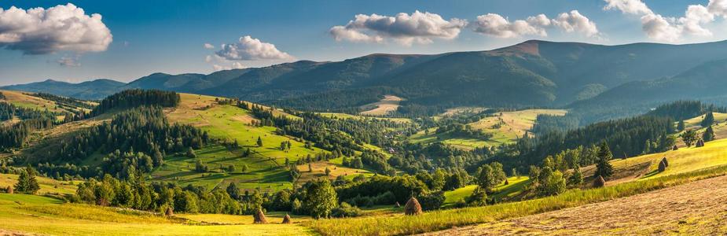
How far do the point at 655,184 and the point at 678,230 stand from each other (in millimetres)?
20176

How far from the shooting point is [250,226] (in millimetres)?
44406

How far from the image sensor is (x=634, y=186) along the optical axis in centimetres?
3778

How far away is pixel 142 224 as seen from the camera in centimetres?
4734

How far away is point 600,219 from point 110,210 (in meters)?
69.2

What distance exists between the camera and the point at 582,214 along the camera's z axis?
2988 centimetres

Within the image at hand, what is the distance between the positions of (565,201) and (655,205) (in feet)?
24.3

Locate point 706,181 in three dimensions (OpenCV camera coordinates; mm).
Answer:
(31183, 5757, 36812)

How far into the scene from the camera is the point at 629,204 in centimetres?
3088

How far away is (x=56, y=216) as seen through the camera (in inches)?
2015

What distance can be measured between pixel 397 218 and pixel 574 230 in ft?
47.9

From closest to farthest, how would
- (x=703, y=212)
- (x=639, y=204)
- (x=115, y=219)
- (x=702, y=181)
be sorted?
(x=703, y=212) < (x=639, y=204) < (x=702, y=181) < (x=115, y=219)

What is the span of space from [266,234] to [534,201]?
24.1 meters

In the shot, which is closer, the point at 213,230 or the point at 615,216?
the point at 615,216

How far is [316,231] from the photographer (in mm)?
36312

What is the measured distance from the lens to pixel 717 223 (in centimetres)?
2080

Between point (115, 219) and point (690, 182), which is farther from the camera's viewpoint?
point (115, 219)

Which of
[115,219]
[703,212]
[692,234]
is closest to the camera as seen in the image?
[692,234]

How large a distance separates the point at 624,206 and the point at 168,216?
66.7 metres

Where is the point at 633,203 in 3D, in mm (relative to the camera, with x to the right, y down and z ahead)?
(20718, 6535, 31000)

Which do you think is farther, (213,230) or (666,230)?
(213,230)

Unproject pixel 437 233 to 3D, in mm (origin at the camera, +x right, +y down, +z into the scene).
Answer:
(5607, 8739, 30703)

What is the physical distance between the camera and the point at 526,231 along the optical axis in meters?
26.6
